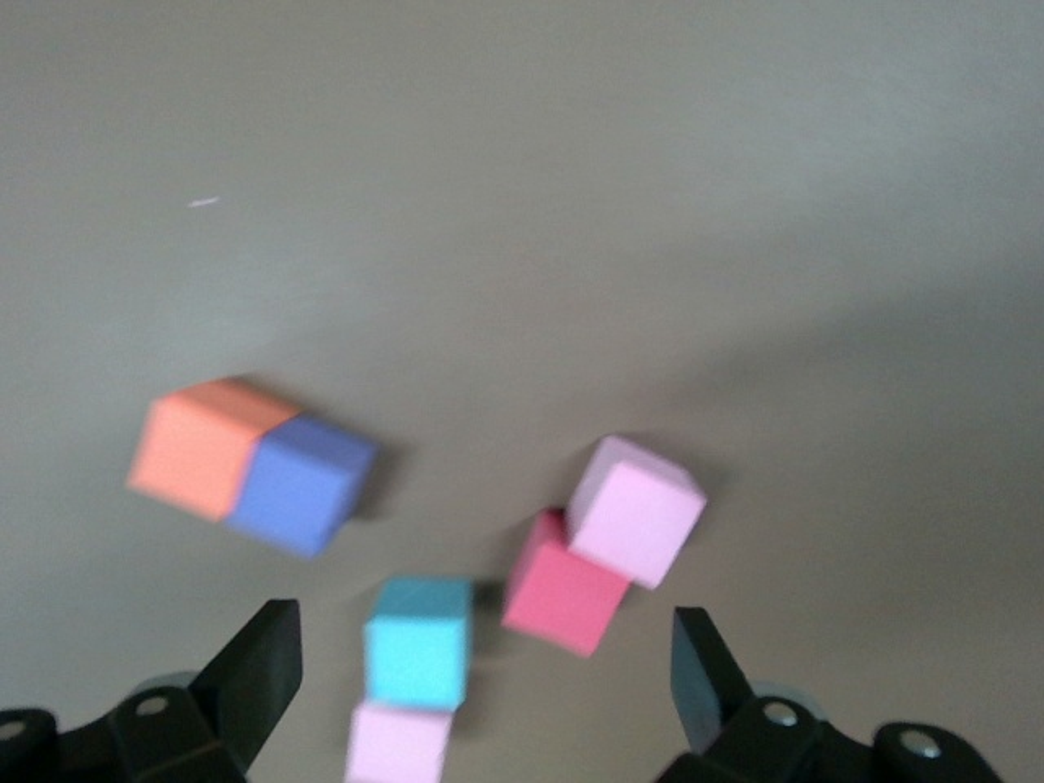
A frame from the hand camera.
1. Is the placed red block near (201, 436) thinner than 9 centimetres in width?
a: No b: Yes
b
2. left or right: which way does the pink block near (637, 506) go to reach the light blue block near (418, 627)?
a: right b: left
b
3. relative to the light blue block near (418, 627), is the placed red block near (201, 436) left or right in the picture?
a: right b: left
b
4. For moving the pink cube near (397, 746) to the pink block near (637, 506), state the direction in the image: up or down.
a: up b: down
a
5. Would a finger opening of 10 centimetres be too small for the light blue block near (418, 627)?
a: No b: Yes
a
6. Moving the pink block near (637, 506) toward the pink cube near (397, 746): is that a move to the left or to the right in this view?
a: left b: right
a
